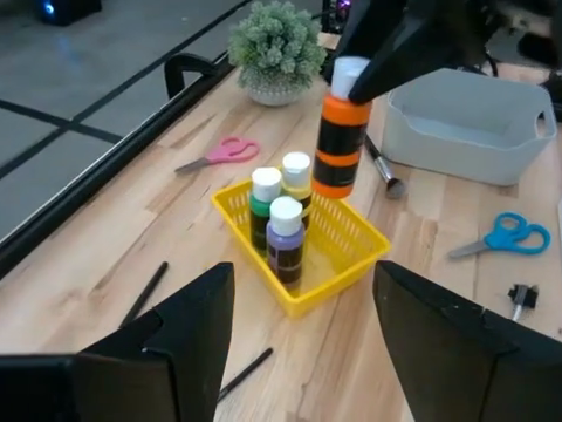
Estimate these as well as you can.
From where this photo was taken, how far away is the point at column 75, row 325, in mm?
About 348 millimetres.
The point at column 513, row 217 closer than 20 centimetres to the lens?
No.
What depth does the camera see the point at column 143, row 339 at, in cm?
About 6.2 centimetres.
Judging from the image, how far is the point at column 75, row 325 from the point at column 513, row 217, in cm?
About 48.5 centimetres.
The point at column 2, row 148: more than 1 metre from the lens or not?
Yes.
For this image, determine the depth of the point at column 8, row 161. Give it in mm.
About 1915 millimetres.
